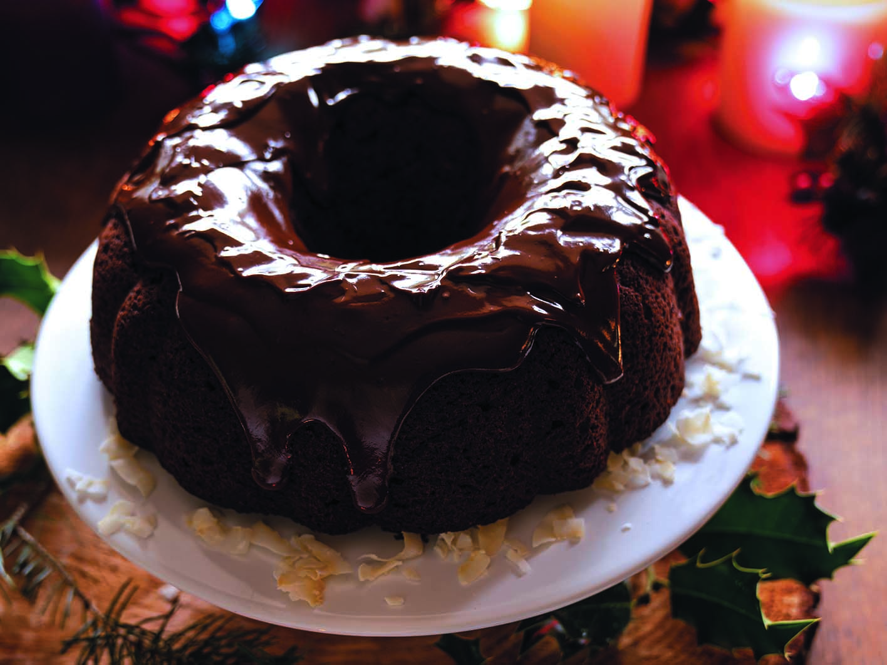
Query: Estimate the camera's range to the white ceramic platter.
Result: 0.528 m.
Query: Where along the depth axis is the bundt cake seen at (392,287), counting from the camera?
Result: It's roughly 0.524 m from the lens.
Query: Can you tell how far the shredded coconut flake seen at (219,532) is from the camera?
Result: About 0.546 m.
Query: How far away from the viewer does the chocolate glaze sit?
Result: Estimated at 0.521 m.
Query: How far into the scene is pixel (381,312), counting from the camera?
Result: Around 0.520 m.
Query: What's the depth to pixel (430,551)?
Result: Roughly 0.544 m.
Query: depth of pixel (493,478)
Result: Close to 0.539 m.
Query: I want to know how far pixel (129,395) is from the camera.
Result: About 0.575 m.
